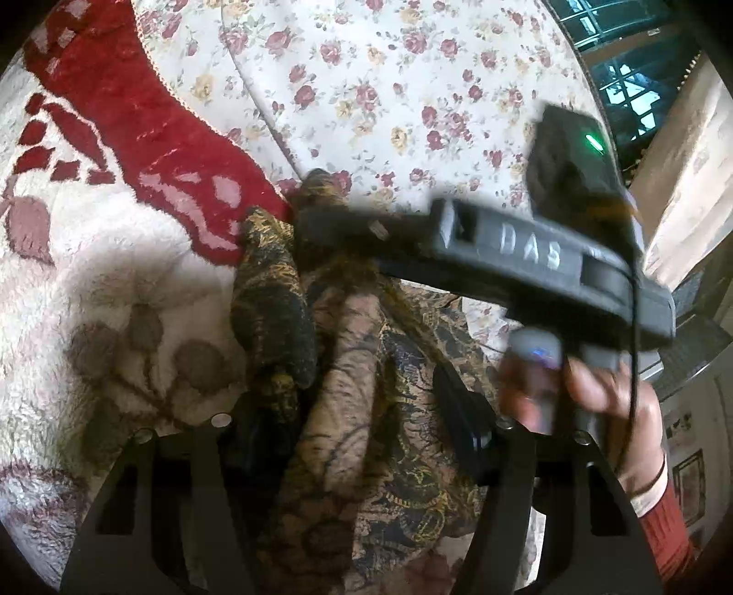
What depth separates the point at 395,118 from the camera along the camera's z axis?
0.25 m

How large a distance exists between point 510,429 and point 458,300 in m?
0.32

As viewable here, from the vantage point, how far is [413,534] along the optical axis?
10.3 centimetres

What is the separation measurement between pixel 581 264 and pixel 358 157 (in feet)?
0.78

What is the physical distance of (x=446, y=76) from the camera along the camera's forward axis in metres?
0.24

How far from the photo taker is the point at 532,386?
4.45 inches

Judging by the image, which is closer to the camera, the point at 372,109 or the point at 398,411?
the point at 398,411

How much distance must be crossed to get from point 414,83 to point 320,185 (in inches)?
6.71

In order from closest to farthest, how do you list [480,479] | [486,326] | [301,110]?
1. [480,479]
2. [301,110]
3. [486,326]

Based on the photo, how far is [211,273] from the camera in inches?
5.34

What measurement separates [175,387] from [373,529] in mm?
100

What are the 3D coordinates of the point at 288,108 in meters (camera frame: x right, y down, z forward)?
(-0.069, -0.178, 0.211)

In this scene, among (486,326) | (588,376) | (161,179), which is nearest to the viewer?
(588,376)

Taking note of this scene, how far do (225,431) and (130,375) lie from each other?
0.05m

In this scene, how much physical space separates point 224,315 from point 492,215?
125 mm

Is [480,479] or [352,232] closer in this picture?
[480,479]

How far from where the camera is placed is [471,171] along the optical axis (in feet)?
0.99

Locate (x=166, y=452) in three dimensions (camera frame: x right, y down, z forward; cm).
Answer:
(-5.8, 4.5, 5.9)

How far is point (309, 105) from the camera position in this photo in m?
0.21

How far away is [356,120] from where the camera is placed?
0.24 m

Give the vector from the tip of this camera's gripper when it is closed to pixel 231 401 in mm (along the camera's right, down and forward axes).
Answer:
(-56, 8, -24)

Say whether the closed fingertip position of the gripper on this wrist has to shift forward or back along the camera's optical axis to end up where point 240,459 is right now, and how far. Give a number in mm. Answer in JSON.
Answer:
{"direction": "back", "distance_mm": 66}

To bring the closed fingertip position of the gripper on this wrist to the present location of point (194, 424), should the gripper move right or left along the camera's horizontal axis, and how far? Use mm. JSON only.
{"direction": "left", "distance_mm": 65}

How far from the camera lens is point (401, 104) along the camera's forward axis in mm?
246

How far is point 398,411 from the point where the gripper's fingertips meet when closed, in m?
0.04

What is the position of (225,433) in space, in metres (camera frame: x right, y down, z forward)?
(-0.041, 0.040, 0.071)

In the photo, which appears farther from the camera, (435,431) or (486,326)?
(486,326)
